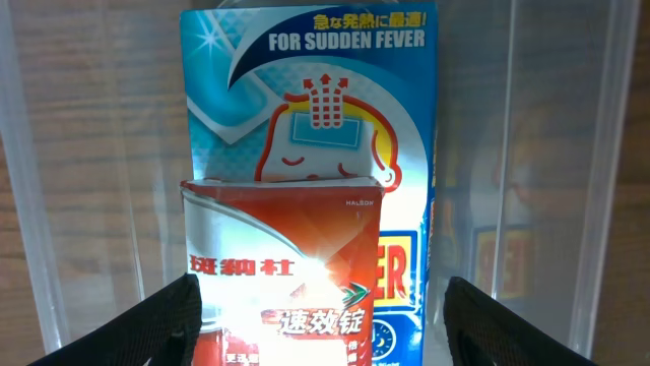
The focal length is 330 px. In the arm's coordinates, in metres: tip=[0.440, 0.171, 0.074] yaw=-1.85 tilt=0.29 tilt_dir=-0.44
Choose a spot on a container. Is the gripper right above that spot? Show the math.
Container: at (535, 55)
Where the gripper would land: (319, 274)
Error right in the picture: about 0.113 m
Error up in the picture: about 0.089 m
Picture right, in the arm's axes = (cos(yaw), sin(yaw)) = (cos(-1.85), sin(-1.85)) = (-0.276, -0.961)
Picture up, in the arm's axes = (-sin(yaw), cos(yaw)) = (0.961, -0.276)
Move = error right * picture right + error up * picture up = 0.113 * (-0.276, -0.961) + 0.089 * (0.961, -0.276) = (0.054, -0.133) m
Goal = tip + move = (0.440, 0.171) + (0.054, -0.133) = (0.494, 0.038) m
Distance to move = sqrt(0.054^2 + (-0.133)^2) = 0.144 m
Lined up (within 0.02 m)? 0.144 >= 0.02, so no
